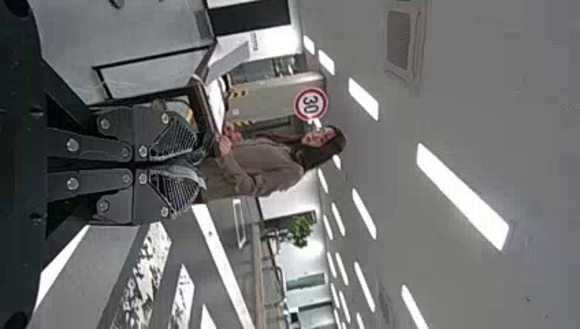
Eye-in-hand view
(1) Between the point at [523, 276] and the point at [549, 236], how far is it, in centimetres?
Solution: 44.8 cm
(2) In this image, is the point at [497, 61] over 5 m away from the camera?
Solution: nope
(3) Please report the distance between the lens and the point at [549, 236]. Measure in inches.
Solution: 69.3 in
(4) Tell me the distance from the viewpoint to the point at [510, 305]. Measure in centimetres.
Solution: 223.1 cm
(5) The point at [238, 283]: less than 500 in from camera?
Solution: yep
